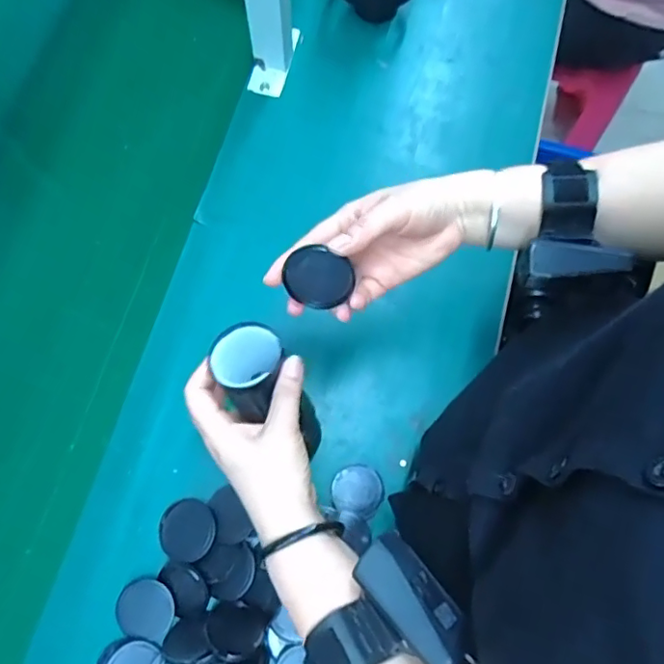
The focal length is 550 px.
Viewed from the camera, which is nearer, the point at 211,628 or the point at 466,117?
the point at 211,628

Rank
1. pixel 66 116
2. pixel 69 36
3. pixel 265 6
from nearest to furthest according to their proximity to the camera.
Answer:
pixel 265 6
pixel 66 116
pixel 69 36

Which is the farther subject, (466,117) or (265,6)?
(466,117)

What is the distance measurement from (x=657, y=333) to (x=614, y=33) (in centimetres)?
98.8

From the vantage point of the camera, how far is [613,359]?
0.220 meters

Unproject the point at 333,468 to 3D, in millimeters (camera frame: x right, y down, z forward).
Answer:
(2, 131, 531)

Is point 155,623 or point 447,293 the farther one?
point 447,293

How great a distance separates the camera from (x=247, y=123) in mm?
633

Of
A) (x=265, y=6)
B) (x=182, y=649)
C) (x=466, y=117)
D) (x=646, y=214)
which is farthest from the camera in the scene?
(x=466, y=117)

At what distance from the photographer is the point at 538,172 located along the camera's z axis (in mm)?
389

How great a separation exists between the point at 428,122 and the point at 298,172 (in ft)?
0.542

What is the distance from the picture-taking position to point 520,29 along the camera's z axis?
27.68 inches

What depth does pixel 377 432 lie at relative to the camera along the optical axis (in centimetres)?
54.4

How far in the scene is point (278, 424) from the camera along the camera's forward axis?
1.235 feet

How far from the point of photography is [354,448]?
1.764 feet

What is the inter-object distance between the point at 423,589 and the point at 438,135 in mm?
511

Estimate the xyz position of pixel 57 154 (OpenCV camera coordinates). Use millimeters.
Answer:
(-393, -254, 779)

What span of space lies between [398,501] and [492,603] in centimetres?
22.6

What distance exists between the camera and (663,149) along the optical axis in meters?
0.366

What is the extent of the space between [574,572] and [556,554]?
1.5 centimetres

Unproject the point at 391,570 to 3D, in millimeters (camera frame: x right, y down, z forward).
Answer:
(33, 130, 304)

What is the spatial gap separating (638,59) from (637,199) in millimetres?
814

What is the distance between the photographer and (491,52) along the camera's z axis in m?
0.685
